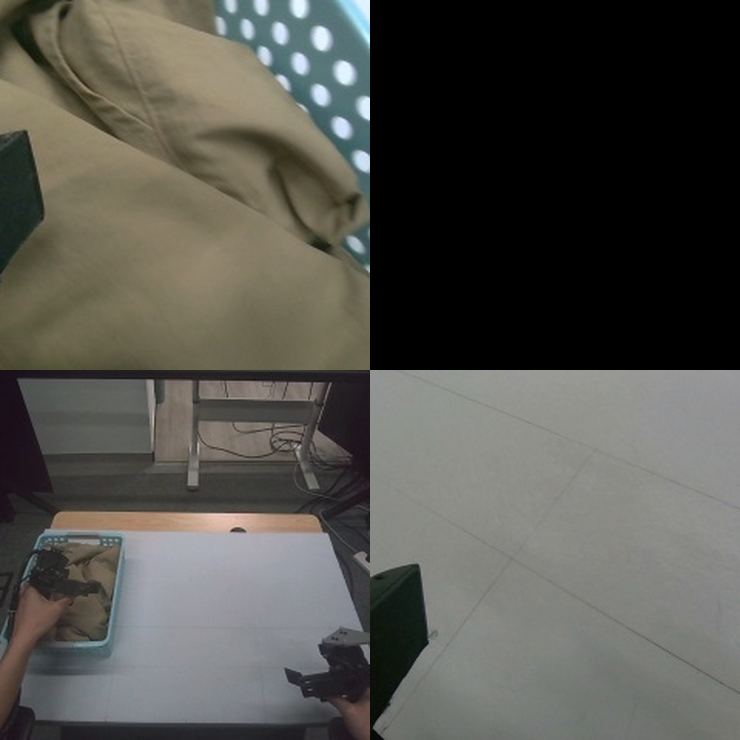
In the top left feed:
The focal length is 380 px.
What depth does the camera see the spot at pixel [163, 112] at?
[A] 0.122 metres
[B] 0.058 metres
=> [A]
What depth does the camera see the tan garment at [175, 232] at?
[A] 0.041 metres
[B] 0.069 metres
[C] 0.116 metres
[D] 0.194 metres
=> [C]
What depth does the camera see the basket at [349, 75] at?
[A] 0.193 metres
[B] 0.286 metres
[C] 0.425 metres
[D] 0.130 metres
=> [D]
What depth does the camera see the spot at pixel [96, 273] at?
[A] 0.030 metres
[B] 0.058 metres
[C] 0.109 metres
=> [C]
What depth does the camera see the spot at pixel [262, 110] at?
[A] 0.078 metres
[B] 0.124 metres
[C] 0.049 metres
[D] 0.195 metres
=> [B]
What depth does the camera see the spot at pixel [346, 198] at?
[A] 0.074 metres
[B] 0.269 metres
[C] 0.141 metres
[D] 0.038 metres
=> [C]
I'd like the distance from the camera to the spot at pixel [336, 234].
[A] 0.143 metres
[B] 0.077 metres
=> [A]
